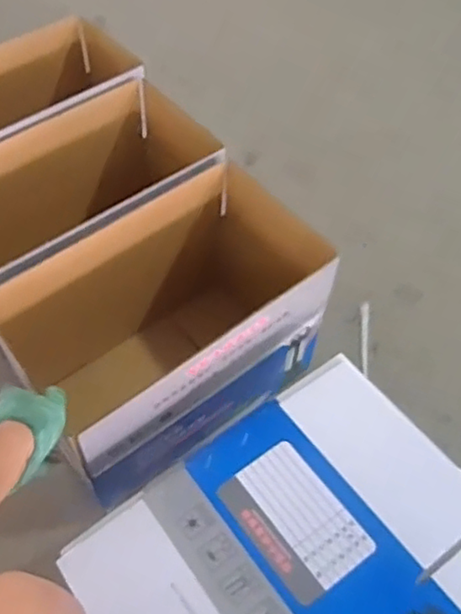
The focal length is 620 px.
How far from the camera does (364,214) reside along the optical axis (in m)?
1.336

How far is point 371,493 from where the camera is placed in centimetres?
71.6

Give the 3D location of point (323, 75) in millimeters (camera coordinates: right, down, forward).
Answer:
(195, -496, 1371)

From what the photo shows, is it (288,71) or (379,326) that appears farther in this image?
(288,71)

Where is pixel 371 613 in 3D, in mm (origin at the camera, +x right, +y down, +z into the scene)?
(133, 292, 597)

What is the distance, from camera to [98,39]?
1.126 m

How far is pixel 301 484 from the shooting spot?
2.194 ft

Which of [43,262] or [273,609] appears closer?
[273,609]

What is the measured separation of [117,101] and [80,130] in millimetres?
76

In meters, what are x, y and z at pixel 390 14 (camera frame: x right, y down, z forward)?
(0.383, -0.709, 1.576)

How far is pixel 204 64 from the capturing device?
1.412m

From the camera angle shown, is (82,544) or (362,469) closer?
(82,544)

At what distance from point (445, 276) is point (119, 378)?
65.4 cm

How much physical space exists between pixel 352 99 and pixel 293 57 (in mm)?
161

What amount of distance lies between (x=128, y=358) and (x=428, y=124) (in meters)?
0.765

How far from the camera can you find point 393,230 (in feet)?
4.274

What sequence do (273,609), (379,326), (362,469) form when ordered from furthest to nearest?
(379,326)
(362,469)
(273,609)

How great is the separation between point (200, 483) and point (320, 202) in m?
0.861

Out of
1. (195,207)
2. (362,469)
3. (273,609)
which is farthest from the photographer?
(195,207)

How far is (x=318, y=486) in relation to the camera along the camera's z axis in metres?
0.667

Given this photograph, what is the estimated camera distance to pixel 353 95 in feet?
4.442

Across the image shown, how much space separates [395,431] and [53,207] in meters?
0.662

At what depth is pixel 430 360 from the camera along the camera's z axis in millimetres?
1189
